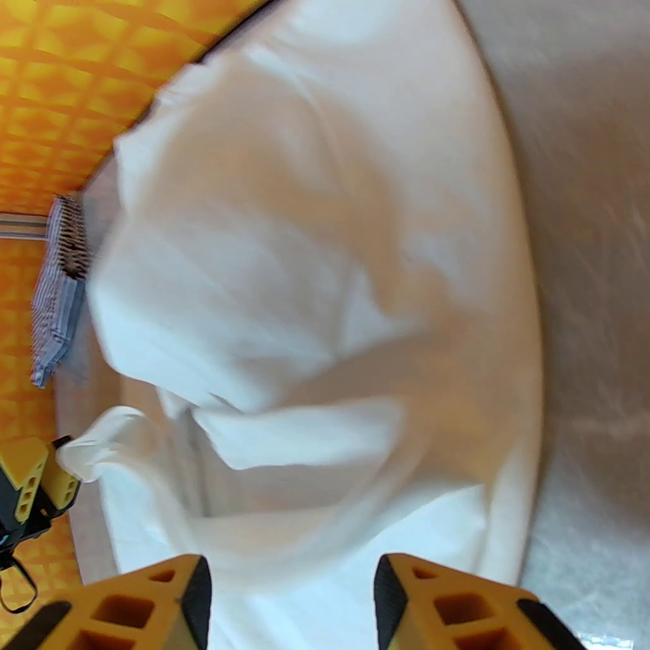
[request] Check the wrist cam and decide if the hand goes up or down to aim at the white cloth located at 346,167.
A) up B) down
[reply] A
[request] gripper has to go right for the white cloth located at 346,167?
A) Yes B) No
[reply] A
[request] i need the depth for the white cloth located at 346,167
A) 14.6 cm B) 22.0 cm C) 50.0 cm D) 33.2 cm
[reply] A
